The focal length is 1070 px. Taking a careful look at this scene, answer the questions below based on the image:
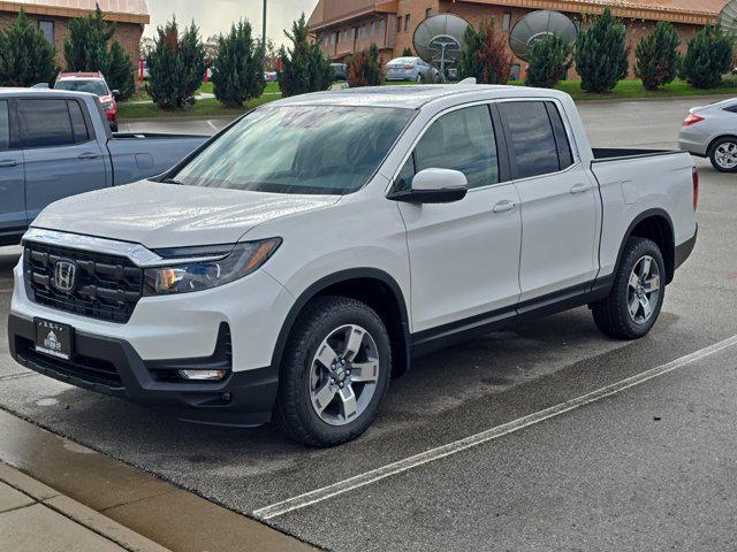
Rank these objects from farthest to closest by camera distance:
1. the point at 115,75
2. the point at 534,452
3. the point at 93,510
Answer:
the point at 115,75, the point at 534,452, the point at 93,510

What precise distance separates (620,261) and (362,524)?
371 cm

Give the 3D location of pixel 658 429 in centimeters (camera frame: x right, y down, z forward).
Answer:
(159, 84, 586)

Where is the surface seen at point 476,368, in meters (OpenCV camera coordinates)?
(0.72, 0.62, 7.15)

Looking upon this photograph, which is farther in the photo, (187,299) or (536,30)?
(536,30)

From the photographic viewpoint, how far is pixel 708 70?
1725 inches

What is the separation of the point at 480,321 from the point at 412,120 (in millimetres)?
1250

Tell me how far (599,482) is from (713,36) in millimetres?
42917

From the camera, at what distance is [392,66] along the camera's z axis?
5362 cm

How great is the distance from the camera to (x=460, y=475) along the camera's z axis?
16.9 ft

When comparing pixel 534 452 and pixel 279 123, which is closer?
pixel 534 452

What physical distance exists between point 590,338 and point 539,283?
1.42 metres

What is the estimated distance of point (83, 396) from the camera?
638 cm

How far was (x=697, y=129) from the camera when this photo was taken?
68.3ft

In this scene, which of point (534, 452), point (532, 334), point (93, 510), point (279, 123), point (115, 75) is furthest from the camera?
point (115, 75)

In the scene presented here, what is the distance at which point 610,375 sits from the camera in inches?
275

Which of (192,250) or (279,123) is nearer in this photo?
(192,250)

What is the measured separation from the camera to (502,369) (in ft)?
23.4

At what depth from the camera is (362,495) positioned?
16.1 ft

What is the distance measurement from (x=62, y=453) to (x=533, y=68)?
37.7 m

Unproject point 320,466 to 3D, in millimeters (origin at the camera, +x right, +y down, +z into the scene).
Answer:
(-235, 939, 5270)

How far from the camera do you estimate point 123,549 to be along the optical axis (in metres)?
4.18

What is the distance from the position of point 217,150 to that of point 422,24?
1429 inches
